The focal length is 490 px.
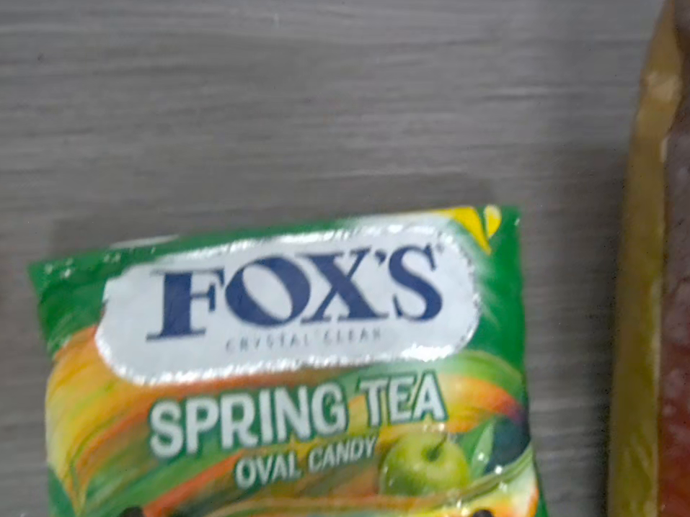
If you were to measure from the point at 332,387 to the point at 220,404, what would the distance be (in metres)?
0.026

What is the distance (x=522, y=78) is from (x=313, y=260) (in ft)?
0.319

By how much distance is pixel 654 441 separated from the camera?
13.0cm

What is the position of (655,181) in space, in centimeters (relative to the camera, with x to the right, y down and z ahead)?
(8.1, -1.9, 13.3)

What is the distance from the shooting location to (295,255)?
0.399 ft

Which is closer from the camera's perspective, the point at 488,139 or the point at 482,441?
the point at 482,441

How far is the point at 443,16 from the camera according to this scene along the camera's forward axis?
0.540 feet

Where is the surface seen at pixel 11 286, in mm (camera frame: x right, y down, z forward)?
(-93, 7, 128)

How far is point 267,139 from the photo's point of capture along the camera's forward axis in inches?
5.80

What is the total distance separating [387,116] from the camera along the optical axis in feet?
0.507

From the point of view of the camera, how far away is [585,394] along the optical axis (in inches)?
5.92

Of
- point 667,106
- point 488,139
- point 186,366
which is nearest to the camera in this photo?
point 186,366

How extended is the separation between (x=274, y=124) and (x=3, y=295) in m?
0.089

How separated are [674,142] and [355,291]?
0.292 ft

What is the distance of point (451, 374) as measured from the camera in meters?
0.121

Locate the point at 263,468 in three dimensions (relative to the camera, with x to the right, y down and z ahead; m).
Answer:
(-0.018, 0.043, 0.106)

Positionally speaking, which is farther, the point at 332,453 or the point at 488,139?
the point at 488,139

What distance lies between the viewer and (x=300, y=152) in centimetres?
14.8

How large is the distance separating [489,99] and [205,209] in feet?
0.319

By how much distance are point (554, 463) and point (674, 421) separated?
0.034 meters

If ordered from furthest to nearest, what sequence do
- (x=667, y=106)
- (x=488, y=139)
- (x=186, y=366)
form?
(x=488, y=139) → (x=667, y=106) → (x=186, y=366)

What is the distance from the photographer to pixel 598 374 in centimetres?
15.2

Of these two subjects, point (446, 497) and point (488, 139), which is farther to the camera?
point (488, 139)
